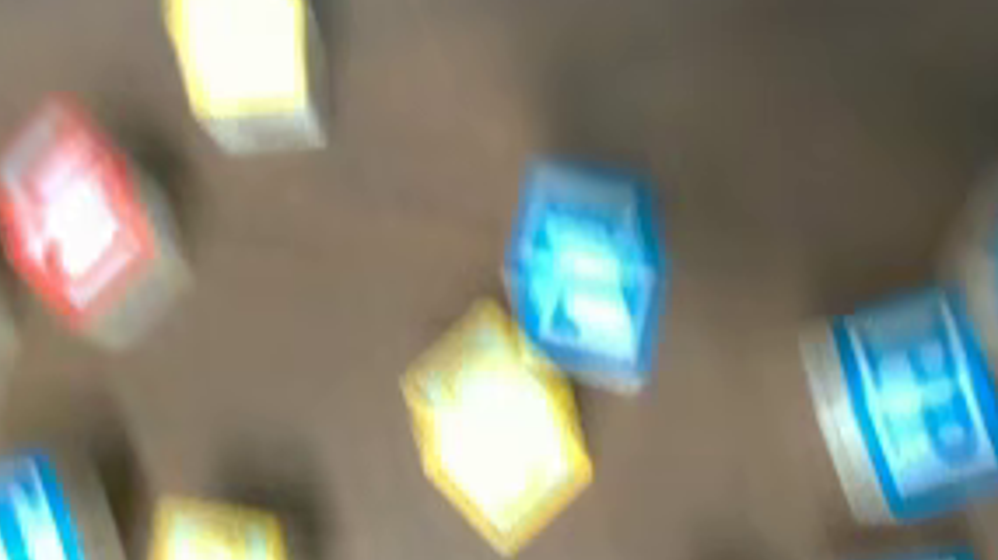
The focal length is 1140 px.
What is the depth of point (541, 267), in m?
0.263
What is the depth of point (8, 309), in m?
0.309
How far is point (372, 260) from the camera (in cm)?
29.9
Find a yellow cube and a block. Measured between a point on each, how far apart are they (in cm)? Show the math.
Yellow cube: pixel (239, 15), depth ≈ 28.0 cm
Block: pixel (488, 390), depth ≈ 26.0 cm
Offset across the image ≈ 11.0 cm
Depth offset = 28.0 - 26.0 = 2.0 cm
Distance = sqrt(offset across the image^2 + depth offset^2) = sqrt(11.0^2 + 2.0^2) = 11.2 cm
